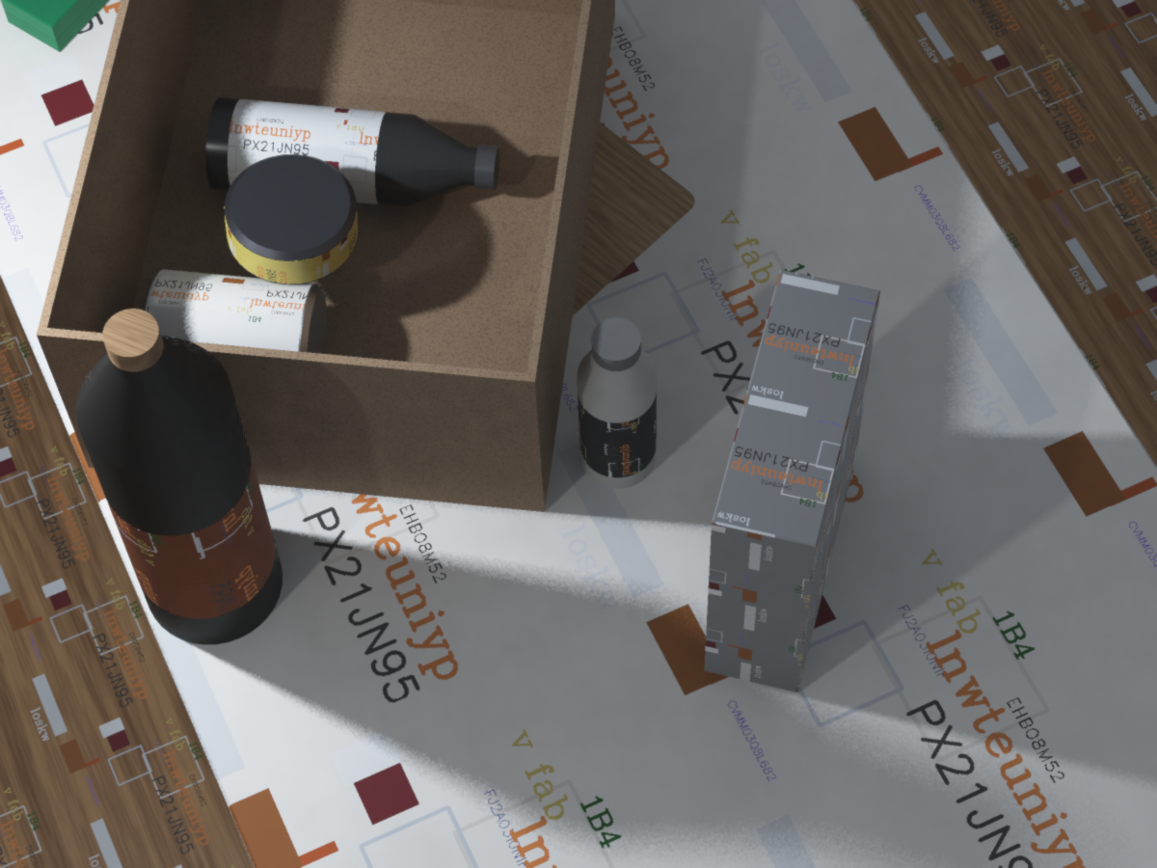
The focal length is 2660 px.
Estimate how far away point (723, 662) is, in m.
1.64
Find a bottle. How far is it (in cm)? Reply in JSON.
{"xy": [349, 144], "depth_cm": 177.6}
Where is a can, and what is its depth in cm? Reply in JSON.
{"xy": [291, 219], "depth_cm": 170.5}
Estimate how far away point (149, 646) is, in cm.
259.2
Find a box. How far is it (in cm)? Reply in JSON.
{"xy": [788, 479], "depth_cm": 148.7}
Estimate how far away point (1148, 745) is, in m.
1.63
